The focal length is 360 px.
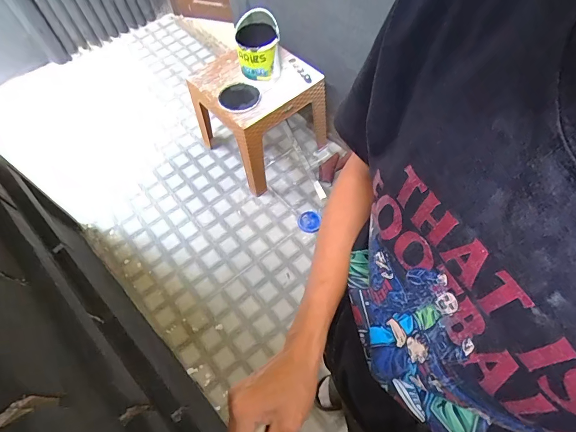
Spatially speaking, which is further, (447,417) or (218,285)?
(218,285)

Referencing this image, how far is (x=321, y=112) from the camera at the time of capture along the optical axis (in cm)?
182.0

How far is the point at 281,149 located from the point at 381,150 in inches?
67.83

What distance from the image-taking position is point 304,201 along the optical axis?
180.9 cm

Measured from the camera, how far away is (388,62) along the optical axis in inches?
11.04

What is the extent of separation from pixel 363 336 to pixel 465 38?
1.024 feet

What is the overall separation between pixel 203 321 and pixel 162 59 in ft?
5.934

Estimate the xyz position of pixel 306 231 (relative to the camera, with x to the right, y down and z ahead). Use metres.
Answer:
(0.091, 0.075, 1.708)

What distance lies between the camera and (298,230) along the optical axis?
170.9 centimetres

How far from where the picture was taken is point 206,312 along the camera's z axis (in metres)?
1.517

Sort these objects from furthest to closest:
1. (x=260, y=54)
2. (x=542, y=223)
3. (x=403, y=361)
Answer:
(x=260, y=54), (x=403, y=361), (x=542, y=223)

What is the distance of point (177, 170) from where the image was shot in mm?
1907

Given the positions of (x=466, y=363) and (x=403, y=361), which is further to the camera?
(x=403, y=361)

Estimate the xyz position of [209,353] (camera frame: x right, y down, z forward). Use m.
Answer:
(-0.312, 0.550, 1.420)

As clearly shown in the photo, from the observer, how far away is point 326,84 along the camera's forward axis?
1732 millimetres

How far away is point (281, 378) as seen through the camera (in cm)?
36.7

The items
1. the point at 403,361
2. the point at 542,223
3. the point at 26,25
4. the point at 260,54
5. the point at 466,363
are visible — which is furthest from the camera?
the point at 26,25

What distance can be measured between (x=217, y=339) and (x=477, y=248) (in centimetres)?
137.9

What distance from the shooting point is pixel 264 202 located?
1.802 metres

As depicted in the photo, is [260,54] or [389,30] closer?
[389,30]

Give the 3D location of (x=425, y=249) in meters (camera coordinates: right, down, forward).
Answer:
(0.106, 0.026, 0.275)

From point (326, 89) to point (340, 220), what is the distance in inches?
57.21

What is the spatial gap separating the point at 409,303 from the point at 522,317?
0.336ft
